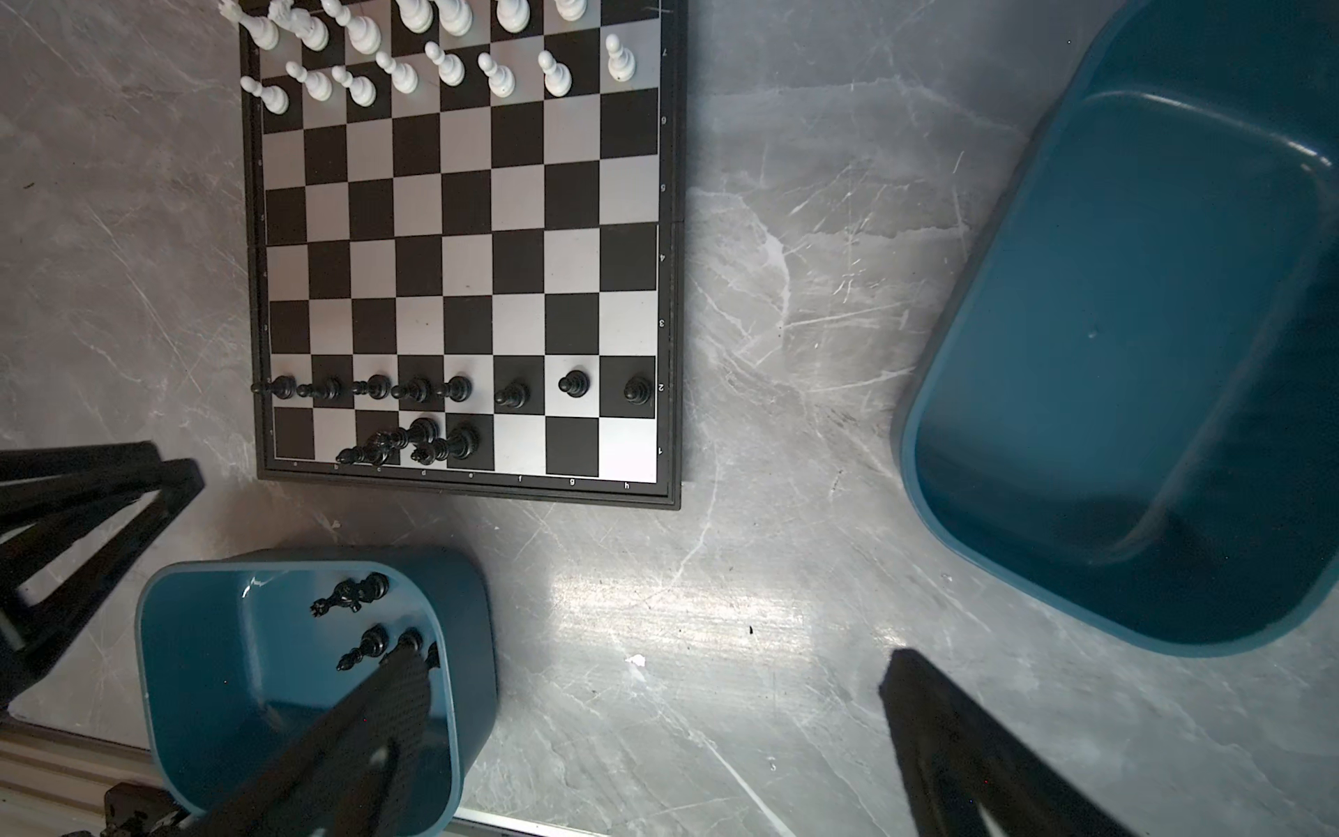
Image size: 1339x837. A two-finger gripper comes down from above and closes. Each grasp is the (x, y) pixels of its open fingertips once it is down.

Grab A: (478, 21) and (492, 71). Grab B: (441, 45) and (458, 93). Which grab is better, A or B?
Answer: B

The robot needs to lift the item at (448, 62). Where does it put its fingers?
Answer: [[439, 38], [461, 100]]

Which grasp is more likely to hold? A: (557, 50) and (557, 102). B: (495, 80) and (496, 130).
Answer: A

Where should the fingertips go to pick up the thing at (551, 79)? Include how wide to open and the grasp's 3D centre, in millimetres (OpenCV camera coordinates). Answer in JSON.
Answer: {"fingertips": [[526, 100], [589, 53]], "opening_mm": 44, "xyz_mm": [-57, -180, 276]}

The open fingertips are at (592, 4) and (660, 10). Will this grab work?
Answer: No

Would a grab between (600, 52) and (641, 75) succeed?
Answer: Yes

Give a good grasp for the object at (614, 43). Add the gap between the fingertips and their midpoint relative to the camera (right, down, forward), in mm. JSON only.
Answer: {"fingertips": [[595, 80], [646, 43]], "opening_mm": 34, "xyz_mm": [-19, -184, 268]}

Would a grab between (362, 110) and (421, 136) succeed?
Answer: No

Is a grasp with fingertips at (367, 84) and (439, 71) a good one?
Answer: No

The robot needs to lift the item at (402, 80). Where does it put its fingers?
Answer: [[384, 40], [421, 115]]

